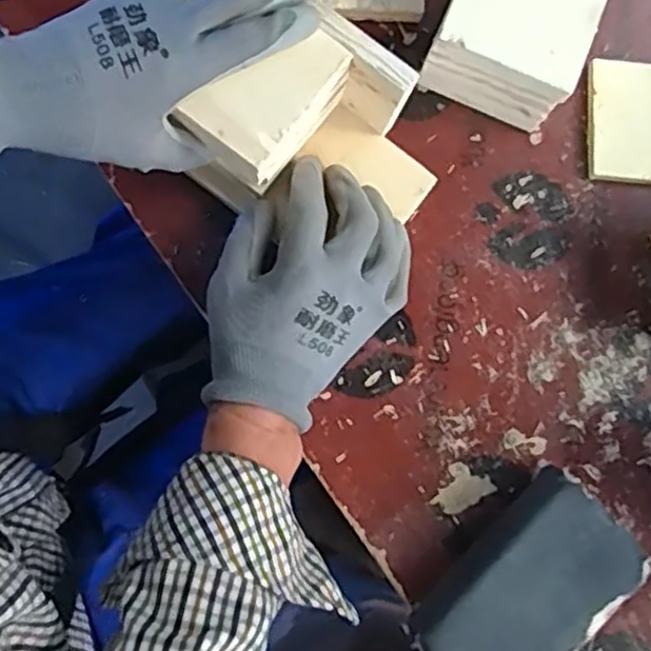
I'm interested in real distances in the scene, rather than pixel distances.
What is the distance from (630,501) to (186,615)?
0.296 m

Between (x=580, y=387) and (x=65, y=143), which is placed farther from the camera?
(x=580, y=387)

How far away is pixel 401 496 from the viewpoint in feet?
1.593

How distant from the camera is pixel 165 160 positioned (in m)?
0.414

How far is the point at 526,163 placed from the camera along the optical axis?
0.508 meters

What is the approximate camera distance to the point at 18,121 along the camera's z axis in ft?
1.141

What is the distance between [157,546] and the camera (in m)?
0.385

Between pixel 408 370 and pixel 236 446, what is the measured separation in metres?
0.135

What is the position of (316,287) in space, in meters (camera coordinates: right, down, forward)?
(-0.005, -0.024, 0.419)

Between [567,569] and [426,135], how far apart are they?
289 millimetres

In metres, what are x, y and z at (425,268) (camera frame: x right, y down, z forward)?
(0.068, -0.041, 0.497)

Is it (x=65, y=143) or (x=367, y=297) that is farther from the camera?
(x=367, y=297)

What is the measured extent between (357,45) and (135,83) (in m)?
0.132

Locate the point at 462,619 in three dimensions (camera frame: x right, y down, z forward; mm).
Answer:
(78, 165, 445)

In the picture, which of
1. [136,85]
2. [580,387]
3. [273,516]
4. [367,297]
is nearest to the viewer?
[136,85]

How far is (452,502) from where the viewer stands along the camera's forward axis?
486mm

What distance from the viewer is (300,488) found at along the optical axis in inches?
41.07

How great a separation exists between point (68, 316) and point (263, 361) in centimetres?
26.4

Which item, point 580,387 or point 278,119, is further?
point 580,387

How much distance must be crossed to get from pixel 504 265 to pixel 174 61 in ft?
0.863

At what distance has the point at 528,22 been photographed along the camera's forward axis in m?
0.432

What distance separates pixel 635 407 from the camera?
0.503m

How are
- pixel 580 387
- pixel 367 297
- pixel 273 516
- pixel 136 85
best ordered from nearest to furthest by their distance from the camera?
pixel 136 85 < pixel 273 516 < pixel 367 297 < pixel 580 387
